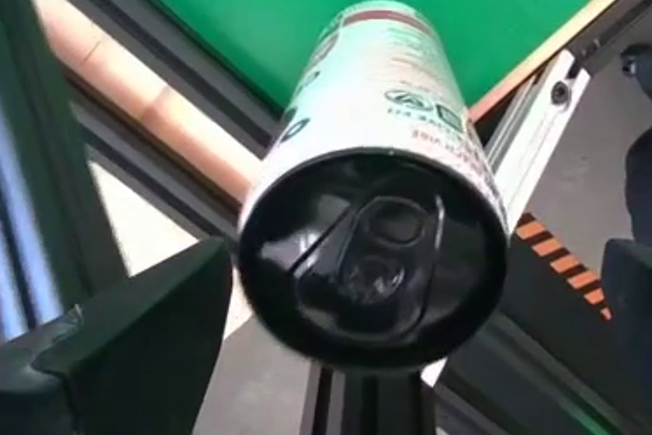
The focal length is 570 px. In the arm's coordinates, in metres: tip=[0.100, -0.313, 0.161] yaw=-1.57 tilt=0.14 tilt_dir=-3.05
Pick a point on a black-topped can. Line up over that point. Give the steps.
Black-topped can: pixel (373, 201)
Spot straight below the gripper: (415, 228)
Gap right in the image ≈ -0.009 m
Gap up in the image ≈ 0.006 m
Image right, in the arm's axes = (cos(yaw), sin(yaw)) = (cos(-1.57), sin(-1.57)) = (0.001, -1.000)
Image up, in the arm's axes = (-sin(yaw), cos(yaw)) = (1.000, 0.001)
Move = gap right × image right + gap up × image up = -0.009 × (0.001, -1.000) + 0.006 × (1.000, 0.001) = (0.006, 0.009) m
Goal = tip + move = (0.100, -0.313) + (0.006, 0.009) = (0.106, -0.304) m
Length of the move = √(0.006² + 0.009²) = 0.011 m
Lined up before moving (within 0.02 m)? 0.011 < 0.02, so yes
